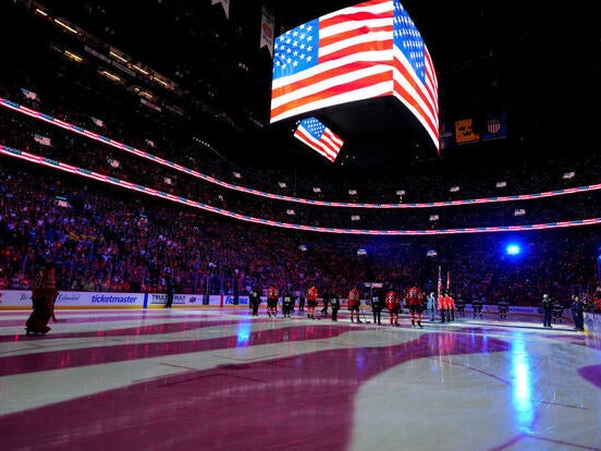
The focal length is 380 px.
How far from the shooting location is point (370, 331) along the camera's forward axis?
47.2ft

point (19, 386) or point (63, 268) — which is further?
point (63, 268)

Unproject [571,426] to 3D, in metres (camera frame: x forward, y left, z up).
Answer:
(3.72, -2.69, -2.00)

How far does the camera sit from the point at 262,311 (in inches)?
1135

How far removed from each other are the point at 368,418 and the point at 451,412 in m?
1.02

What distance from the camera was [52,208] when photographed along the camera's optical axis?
2548 cm

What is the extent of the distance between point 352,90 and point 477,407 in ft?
33.9

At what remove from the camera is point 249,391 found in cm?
472

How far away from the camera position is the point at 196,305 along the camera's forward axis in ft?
94.0

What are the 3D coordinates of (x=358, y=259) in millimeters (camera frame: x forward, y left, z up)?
(51273, -7974, -4691)

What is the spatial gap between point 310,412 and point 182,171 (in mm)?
39605

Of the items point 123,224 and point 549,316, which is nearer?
point 549,316

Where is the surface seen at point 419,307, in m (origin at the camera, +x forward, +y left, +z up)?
(17.82, -5.67, -3.91)

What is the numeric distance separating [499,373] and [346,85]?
9.54 meters

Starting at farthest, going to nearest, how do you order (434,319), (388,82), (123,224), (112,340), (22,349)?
(123,224)
(434,319)
(388,82)
(112,340)
(22,349)

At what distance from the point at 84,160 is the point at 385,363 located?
32.1m

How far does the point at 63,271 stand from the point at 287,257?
90.6 feet

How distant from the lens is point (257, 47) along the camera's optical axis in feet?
76.4

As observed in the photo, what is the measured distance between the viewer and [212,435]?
3.20 m

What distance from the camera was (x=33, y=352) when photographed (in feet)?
22.7

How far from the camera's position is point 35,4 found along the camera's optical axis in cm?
2306

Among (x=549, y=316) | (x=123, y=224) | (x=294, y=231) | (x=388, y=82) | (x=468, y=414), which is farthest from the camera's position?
(x=294, y=231)

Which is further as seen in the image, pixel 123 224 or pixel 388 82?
pixel 123 224
